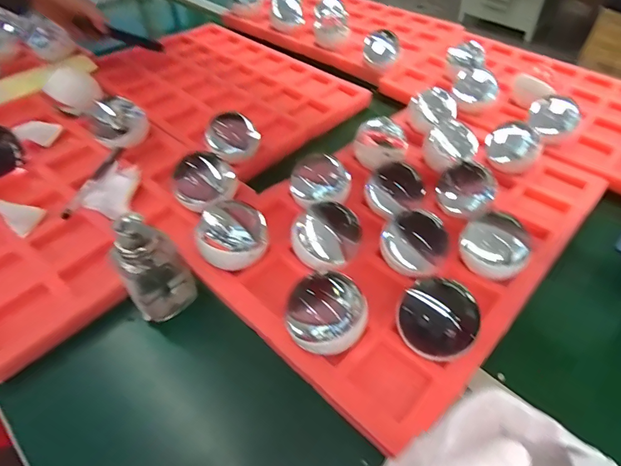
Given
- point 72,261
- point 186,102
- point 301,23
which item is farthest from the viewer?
point 301,23

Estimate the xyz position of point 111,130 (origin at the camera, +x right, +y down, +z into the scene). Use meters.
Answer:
(-0.285, -0.149, 0.608)

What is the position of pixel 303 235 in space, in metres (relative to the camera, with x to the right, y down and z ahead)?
(-0.005, 0.002, 0.423)

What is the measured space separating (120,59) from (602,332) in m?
1.00

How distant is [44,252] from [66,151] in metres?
0.21

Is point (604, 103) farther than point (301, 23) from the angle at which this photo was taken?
No

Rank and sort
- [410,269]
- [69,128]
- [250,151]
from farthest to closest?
[69,128], [250,151], [410,269]

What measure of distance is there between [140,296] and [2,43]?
2.488 ft

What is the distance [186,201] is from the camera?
1.645 ft

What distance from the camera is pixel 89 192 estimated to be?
55.7 cm

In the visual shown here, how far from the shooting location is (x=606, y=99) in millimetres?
701

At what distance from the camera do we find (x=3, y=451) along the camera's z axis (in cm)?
78.2

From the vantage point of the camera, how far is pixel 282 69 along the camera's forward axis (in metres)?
0.82

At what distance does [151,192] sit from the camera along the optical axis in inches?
22.42

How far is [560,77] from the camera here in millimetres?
760

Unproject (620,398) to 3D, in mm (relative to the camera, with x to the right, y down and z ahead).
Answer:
(422, 224, 512)

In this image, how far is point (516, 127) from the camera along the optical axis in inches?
21.78

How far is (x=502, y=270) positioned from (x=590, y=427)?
12.42 inches

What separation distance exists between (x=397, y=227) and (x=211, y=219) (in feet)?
0.67

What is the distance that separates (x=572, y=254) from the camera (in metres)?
0.58

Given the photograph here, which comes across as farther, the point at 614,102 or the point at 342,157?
the point at 614,102

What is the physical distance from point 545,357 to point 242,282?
469 millimetres

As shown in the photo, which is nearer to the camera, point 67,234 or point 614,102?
point 67,234
